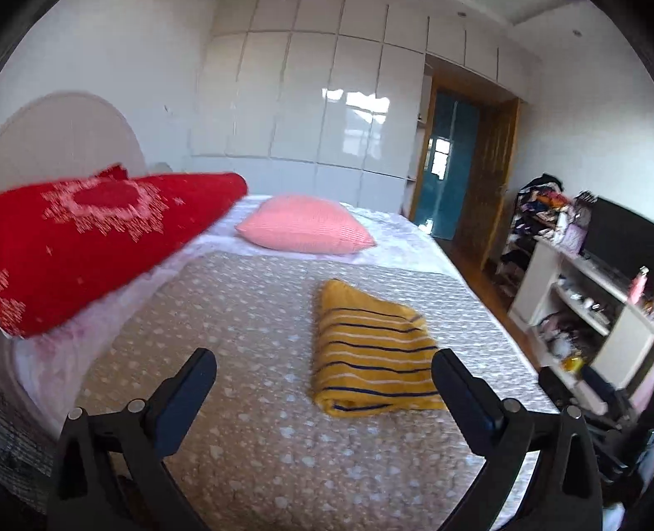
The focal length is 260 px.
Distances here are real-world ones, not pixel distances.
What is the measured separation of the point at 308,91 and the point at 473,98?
6.881 ft

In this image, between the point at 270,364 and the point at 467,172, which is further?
the point at 467,172

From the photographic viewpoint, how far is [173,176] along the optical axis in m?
0.749

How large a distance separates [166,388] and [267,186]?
2.322 meters

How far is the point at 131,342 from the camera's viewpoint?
1.093ft

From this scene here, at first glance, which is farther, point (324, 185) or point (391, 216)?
point (324, 185)

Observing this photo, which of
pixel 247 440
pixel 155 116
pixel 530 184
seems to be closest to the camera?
pixel 247 440

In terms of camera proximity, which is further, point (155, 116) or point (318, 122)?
point (318, 122)

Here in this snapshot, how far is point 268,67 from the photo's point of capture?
5.652 ft

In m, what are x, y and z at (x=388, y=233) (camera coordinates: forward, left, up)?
(1.165, -0.288, 0.149)

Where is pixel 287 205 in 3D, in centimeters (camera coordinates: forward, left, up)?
(76.6, 12.0, 18.4)

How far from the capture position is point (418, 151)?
2572mm

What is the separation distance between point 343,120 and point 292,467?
7.627ft

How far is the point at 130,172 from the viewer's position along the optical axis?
1296 mm

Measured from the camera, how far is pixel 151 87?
1178mm

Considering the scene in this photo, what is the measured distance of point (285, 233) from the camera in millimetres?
730

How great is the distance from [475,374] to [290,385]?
341 mm

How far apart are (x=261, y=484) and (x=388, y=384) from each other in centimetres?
20.9

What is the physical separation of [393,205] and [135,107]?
233.6 centimetres

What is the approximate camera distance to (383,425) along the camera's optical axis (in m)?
0.294

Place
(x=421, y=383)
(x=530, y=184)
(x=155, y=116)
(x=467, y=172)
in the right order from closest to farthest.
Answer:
(x=421, y=383)
(x=155, y=116)
(x=530, y=184)
(x=467, y=172)

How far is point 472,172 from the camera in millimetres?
2803

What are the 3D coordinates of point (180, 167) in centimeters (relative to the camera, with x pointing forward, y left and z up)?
(196.8, 135.2, 91.9)
